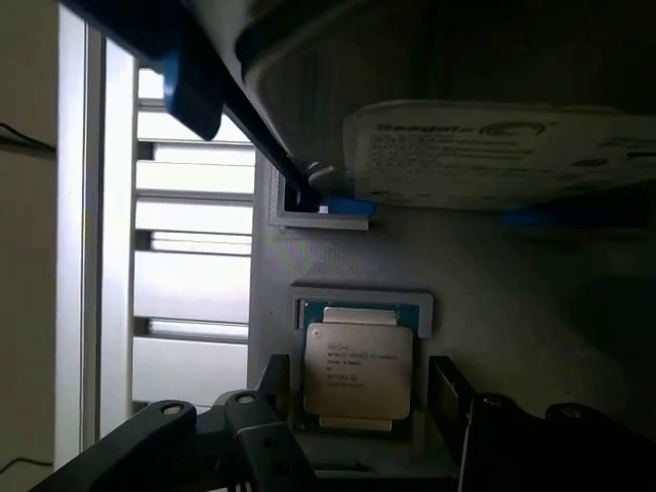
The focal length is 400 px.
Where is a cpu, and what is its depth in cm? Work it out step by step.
Pixel: (359, 374)
Opposite edges: (355, 429), (359, 309)
Apparent span = √((359 − 355)² + (429 − 309)²) = 120 px
True span ≈ 4.7 cm
Depth = focal length × true span ÷ apparent span = 400 × 4.7 ÷ 120 = 15.7 cm
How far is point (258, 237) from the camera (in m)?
0.166
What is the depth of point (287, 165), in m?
0.094
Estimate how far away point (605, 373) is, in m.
0.162
